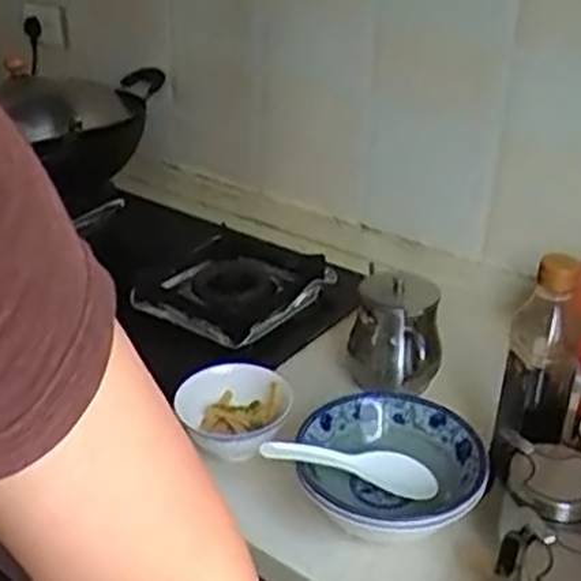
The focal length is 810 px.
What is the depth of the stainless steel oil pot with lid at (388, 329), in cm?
93.6
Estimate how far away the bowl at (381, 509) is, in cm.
77.8
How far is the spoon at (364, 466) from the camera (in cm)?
75.8
